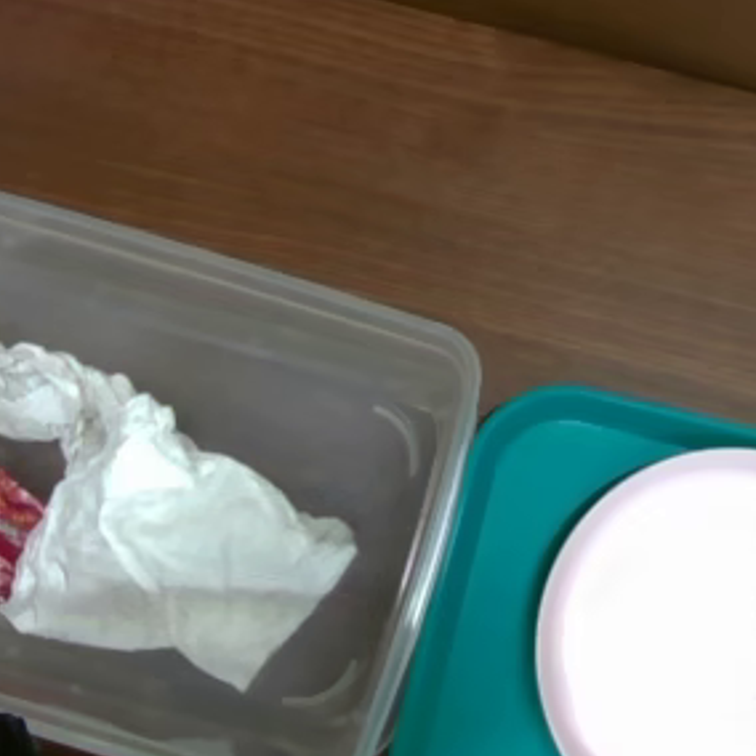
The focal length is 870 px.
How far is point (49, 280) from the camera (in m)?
0.425
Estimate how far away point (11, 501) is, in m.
0.390
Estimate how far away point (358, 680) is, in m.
0.401
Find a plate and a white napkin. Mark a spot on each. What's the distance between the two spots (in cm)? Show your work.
Plate: pixel (738, 629), depth ≈ 40.7 cm
White napkin: pixel (177, 560), depth ≈ 37.6 cm
Gap in the image plane ≈ 25.7 cm
Depth gap = 40.7 − 37.6 = 3.1 cm
Distance = √(gap in the image plane² + depth gap²) = √(25.7² + 3.1²) = 25.9 cm
